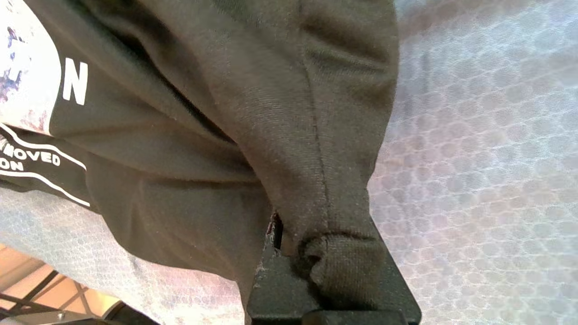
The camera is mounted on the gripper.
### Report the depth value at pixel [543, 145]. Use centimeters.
approx. 12.1 cm

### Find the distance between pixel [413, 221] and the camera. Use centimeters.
approx. 14.8 cm

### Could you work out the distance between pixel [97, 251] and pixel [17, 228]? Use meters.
approx. 0.111 m

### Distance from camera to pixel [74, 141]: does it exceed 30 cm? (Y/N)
N

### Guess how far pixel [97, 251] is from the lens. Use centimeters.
approx. 26.4 cm

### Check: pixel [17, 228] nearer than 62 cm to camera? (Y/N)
Y

